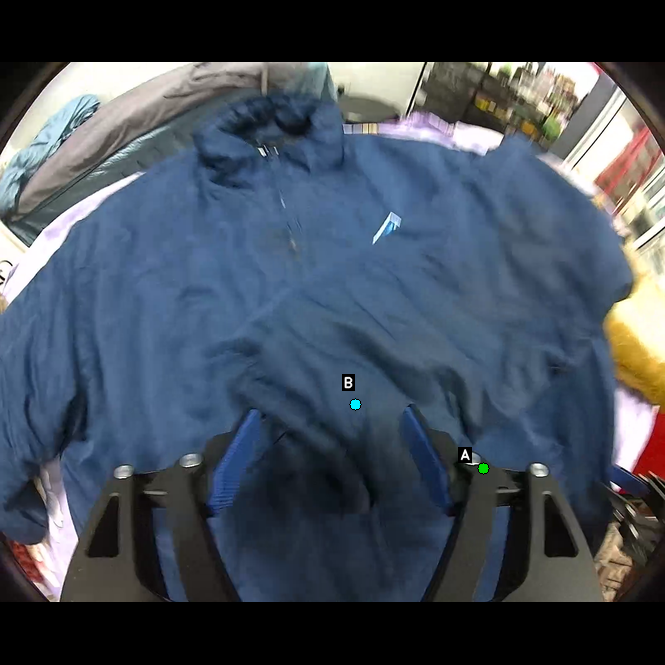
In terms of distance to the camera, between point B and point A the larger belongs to point B.
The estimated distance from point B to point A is 10.5 centimetres.
